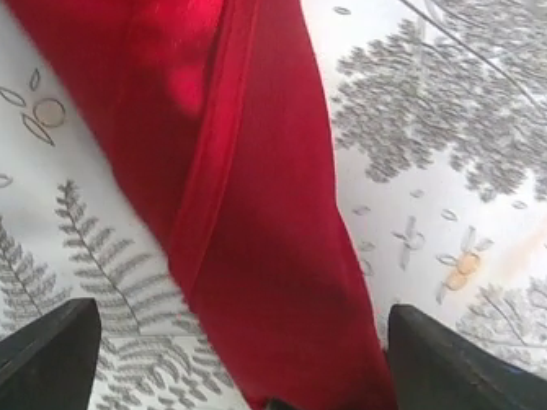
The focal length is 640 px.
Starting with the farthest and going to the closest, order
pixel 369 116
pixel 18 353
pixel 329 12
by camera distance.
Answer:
pixel 369 116
pixel 329 12
pixel 18 353

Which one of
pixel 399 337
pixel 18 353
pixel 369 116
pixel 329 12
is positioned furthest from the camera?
pixel 369 116

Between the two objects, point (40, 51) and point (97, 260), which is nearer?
point (40, 51)

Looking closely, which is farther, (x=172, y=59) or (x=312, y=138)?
(x=312, y=138)

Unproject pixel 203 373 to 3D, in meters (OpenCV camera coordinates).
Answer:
(-0.024, 0.057, 0.213)

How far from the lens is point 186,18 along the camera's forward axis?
148mm

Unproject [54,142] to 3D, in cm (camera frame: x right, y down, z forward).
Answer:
(-5.4, -1.5, 15.6)

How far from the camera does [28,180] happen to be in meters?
0.157

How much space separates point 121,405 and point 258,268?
0.070 metres

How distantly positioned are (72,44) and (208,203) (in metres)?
0.051

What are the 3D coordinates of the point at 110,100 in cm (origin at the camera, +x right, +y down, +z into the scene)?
(-3.9, -2.5, 15.2)

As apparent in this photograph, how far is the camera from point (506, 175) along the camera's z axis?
0.230 meters

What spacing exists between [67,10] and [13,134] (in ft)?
0.107

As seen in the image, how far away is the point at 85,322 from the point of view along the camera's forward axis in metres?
0.139

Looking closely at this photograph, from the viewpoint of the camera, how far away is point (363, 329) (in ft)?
0.638

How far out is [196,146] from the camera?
16.0 centimetres

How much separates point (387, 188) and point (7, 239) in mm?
116

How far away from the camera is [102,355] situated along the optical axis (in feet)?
0.628

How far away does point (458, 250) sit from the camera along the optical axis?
0.781ft

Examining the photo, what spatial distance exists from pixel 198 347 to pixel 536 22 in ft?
0.482

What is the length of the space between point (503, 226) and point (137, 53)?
0.157m

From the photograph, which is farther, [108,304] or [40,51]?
[108,304]

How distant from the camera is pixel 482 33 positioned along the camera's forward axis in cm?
19.6
